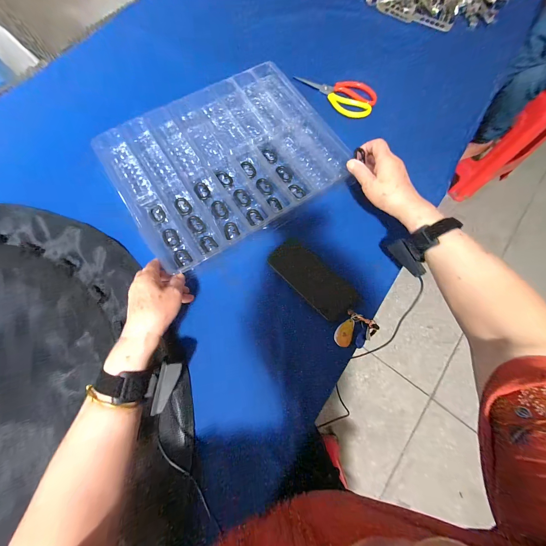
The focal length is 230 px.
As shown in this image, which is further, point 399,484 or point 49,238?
point 399,484

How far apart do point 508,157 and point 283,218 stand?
1355mm

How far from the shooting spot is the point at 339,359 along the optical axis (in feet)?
1.282

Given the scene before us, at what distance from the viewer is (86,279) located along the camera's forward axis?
42.0 cm

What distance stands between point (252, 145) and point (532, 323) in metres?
0.524

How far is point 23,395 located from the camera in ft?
1.243

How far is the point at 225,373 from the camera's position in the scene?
388mm

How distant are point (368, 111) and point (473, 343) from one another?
1.781 ft

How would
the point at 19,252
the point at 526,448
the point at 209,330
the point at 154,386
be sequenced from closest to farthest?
the point at 526,448 < the point at 154,386 < the point at 209,330 < the point at 19,252

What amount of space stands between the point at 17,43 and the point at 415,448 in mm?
2433

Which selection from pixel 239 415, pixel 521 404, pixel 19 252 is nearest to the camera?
pixel 521 404

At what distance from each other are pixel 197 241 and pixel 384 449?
1.162 m

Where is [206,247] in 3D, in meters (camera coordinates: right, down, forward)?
(-0.125, -0.048, 0.432)

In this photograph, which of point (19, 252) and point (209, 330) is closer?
point (209, 330)

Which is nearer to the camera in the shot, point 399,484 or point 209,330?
point 209,330

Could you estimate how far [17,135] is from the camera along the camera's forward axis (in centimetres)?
64.2

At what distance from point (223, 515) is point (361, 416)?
95.0 centimetres

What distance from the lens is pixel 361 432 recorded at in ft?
3.349

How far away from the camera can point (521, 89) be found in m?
0.863

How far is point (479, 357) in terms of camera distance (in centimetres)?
29.5

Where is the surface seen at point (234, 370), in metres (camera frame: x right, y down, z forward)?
(-0.066, 0.164, 0.389)

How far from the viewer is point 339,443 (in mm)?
1002

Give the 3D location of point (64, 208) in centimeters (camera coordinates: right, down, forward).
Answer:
(-68.3, -21.0, 75.5)
